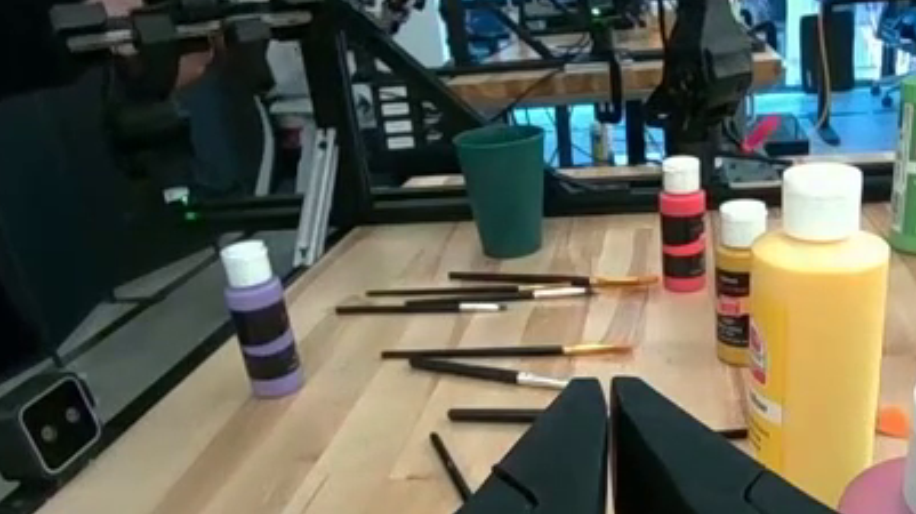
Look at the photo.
> A tight bounding box around the purple bottle located at (x=256, y=291) must grow to also include the tall yellow bottle located at (x=818, y=261). Which side edge has to be pushed outward, the right or left one?
1. right 2. left
1
> Tapping the purple bottle located at (x=256, y=291) on its right side as the camera sees it: will that move the purple bottle located at (x=256, y=291) away from the tall yellow bottle located at (x=818, y=261)?
1. no 2. yes
2
> Sorting items by how far they are from the camera, closest first, does the purple bottle located at (x=256, y=291) come after the tall yellow bottle located at (x=818, y=261)?
1. yes 2. no
1
